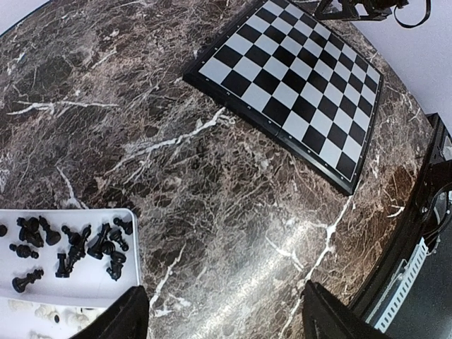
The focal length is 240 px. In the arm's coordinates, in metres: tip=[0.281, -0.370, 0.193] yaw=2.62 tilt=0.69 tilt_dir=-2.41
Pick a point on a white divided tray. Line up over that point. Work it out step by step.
White divided tray: pixel (90, 287)
Spot straight below the gripper: (186, 255)
Gap right in the picture ≈ -0.112 m
Gap up in the picture ≈ -0.042 m
Picture right, in the arm's axes = (cos(yaw), sin(yaw)) = (cos(2.62), sin(2.62)) = (-0.867, 0.498)
Picture up, in the arm's axes = (-sin(yaw), cos(yaw)) = (-0.498, -0.867)
Move = gap right * picture right + gap up * picture up = -0.112 * (-0.867, 0.498) + (-0.042) * (-0.498, -0.867) = (0.118, -0.019) m
Target = tip + move = (0.281, -0.370) + (0.118, -0.019) = (0.399, -0.389) m
Distance to move = sqrt(0.118^2 + (-0.019)^2) = 0.120 m
Lined up before moving (within 0.02 m)? 0.120 >= 0.02, so no
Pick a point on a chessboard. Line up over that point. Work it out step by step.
Chessboard: pixel (278, 68)
Spot straight below the gripper: (186, 255)
Gap right in the picture ≈ 0.124 m
Gap up in the picture ≈ 0.246 m
Picture right, in the arm's axes = (cos(yaw), sin(yaw)) = (cos(2.62), sin(2.62)) = (-0.867, 0.498)
Picture up, in the arm's axes = (-sin(yaw), cos(yaw)) = (-0.498, -0.867)
Move = gap right * picture right + gap up * picture up = 0.124 * (-0.867, 0.498) + 0.246 * (-0.498, -0.867) = (-0.230, -0.152) m
Target = tip + move = (0.281, -0.370) + (-0.230, -0.152) = (0.051, -0.522) m
Distance to move = sqrt((-0.230)^2 + (-0.152)^2) = 0.276 m
Lined up before moving (within 0.02 m)? 0.276 >= 0.02, so no
